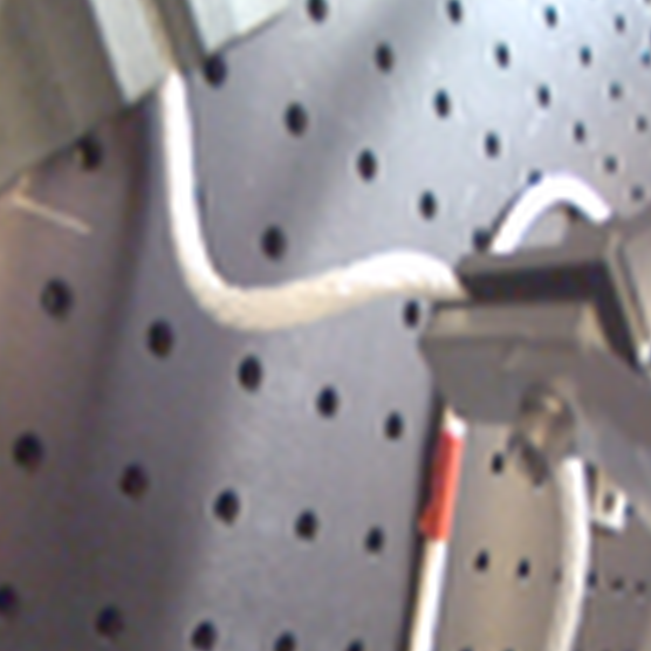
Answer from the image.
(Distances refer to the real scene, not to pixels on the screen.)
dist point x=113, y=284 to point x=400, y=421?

9.2 centimeters

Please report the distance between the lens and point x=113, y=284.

15.1 centimeters

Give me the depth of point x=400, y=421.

20.6 centimeters

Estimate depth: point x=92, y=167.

16.2 centimeters

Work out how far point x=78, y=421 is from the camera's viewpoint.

14.6 centimeters

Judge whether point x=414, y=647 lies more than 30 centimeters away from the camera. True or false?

False

